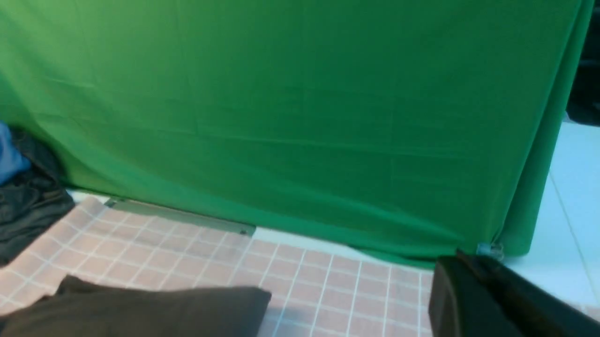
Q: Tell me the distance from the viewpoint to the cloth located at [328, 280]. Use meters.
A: 0.657 m, roughly.
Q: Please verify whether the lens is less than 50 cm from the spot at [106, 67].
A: no
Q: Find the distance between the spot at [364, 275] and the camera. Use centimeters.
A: That's 66.8 cm.
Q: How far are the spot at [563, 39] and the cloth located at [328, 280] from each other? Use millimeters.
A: ~445 mm
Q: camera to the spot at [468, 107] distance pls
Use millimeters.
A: Close to 557 mm.
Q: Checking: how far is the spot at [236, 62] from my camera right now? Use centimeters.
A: It's about 61.8 cm away.
